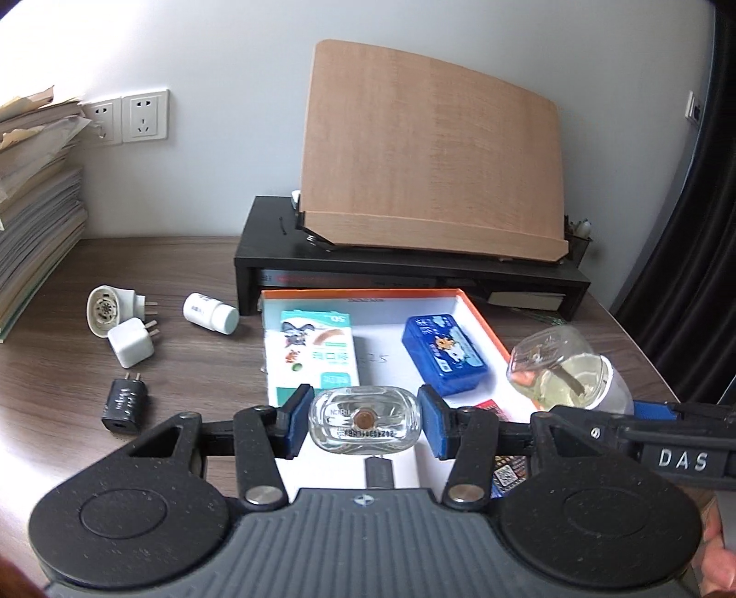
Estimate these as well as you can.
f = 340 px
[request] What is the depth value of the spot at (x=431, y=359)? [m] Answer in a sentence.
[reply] Its depth is about 0.322 meters.
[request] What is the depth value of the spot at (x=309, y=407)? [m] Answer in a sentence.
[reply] Its depth is about 0.130 meters.
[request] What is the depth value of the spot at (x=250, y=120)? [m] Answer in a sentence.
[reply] Its depth is about 0.431 meters.
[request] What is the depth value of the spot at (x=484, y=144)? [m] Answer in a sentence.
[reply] Its depth is about 0.404 meters.
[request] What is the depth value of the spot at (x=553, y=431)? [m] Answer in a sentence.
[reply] Its depth is about 0.085 meters.
